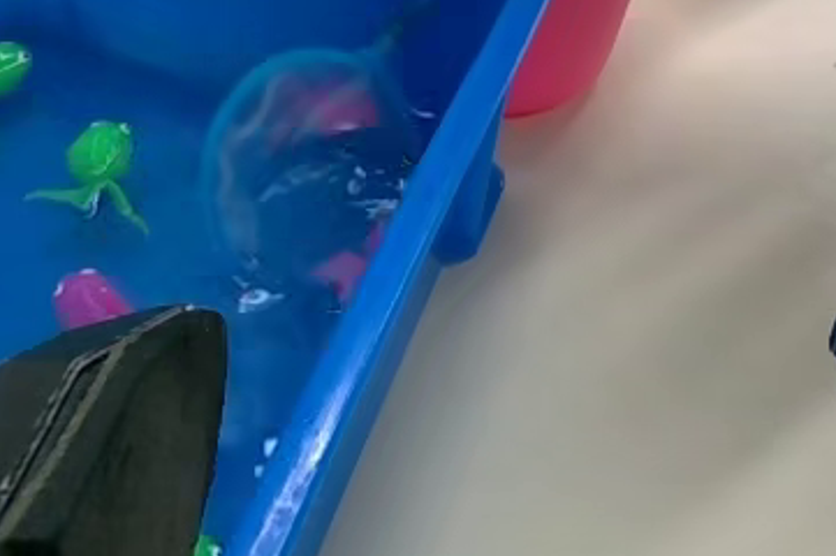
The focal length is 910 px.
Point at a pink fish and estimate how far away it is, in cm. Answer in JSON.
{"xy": [89, 300], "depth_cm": 23.3}
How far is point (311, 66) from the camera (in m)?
0.255
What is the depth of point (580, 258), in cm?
30.8
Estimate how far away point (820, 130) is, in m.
0.362
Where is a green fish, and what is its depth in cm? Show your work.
Position in the image: (98, 156)
Edges: (88, 213), (114, 124)
Size in the image = sqrt((114 - 88)^2 + (213 - 124)^2) = 93 px
Actual size ≈ 2.8 cm
Distance from the camera = focal length * actual size / size in the image = 910 * 2.8 / 93 = 27.4 cm
